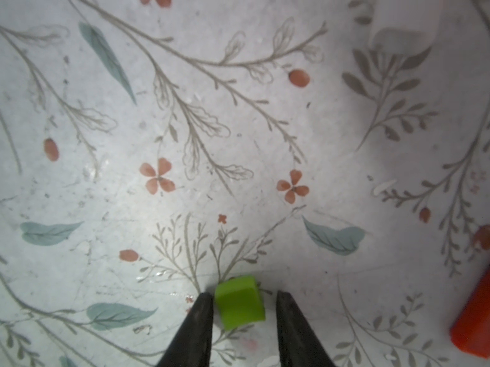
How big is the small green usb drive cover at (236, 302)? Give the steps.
Physical size: about 1.9 cm
Endpoints: (217, 308), (261, 295)
Size in pixels = sqrt((261 - 217)^2 + (308 - 295)^2) = 46 px
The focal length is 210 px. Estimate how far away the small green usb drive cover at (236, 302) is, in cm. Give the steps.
Distance from the camera = focal length * physical size / size in pixels = 210 * 1.9 / 46 = 8.7 cm
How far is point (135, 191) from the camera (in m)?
0.087
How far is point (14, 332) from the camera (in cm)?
10.0
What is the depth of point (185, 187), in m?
0.087
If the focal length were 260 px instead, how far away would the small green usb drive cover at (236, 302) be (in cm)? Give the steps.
Distance from the camera = focal length * physical size / size in pixels = 260 * 1.9 / 46 = 10.7 cm
